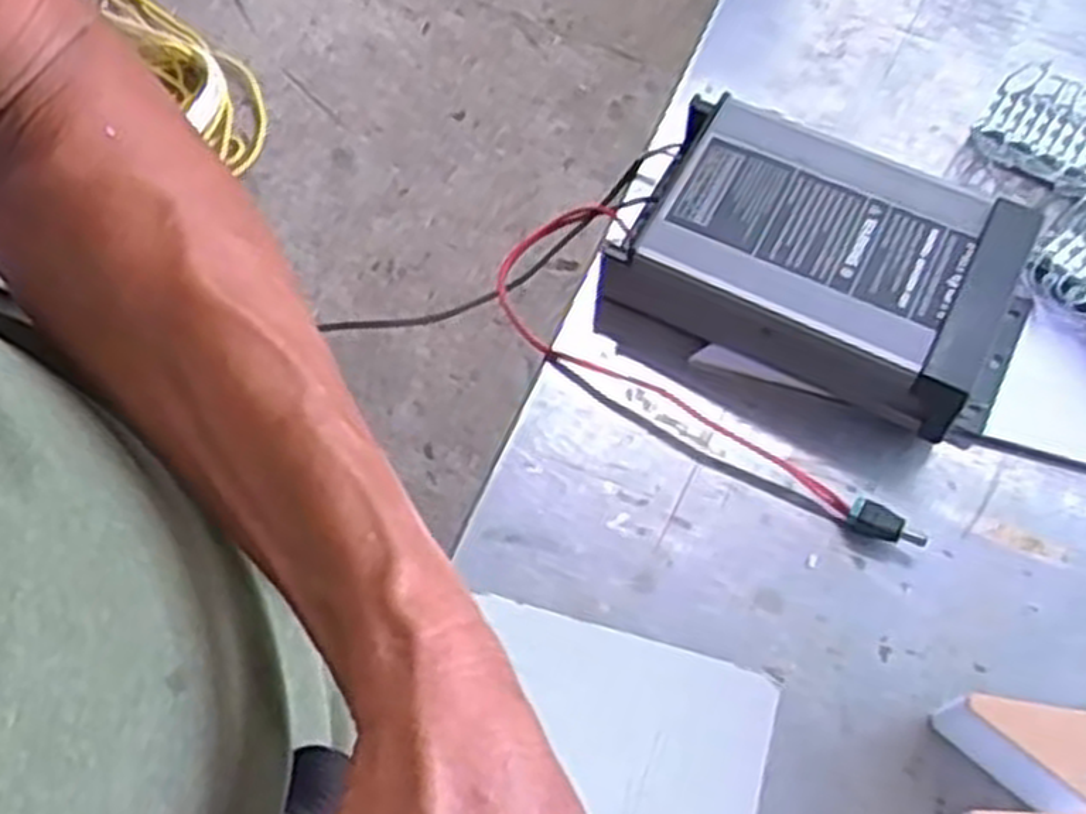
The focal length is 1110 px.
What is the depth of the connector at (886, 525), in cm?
49.2
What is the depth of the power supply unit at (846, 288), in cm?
52.8
